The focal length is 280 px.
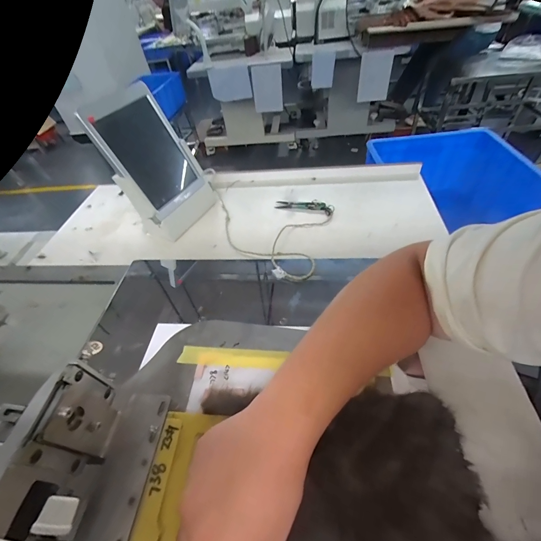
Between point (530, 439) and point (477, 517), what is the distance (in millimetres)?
120

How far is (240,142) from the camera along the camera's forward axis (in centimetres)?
265.3

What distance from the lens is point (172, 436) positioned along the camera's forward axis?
0.999ft

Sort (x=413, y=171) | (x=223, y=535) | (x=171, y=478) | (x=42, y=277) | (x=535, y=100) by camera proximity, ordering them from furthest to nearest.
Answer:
1. (x=535, y=100)
2. (x=413, y=171)
3. (x=42, y=277)
4. (x=171, y=478)
5. (x=223, y=535)

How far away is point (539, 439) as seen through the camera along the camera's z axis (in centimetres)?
30.2

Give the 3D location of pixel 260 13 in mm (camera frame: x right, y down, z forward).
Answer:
(-72, -1836, 2017)

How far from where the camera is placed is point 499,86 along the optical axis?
1.82m

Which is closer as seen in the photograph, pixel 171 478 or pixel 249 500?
pixel 249 500

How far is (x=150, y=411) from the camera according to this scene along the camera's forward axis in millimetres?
320

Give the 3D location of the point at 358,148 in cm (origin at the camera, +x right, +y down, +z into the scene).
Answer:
(74.2, -103.1, 239.0)

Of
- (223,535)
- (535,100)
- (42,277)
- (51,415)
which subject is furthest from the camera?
(535,100)

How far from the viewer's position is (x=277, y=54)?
1950 mm

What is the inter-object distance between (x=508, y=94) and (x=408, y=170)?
6.806 feet

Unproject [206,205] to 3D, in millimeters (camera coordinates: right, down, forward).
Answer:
(-143, -144, 628)

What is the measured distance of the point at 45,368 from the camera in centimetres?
38.9

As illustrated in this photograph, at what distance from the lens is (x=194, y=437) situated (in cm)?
30.4

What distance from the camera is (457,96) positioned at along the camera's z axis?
1.78 metres

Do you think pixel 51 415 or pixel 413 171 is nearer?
pixel 51 415

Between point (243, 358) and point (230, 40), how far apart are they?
2708 millimetres

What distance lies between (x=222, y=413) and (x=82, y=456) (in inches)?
5.37

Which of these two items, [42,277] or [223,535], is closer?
[223,535]

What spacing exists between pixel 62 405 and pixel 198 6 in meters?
2.86

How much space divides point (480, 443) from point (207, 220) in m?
0.56
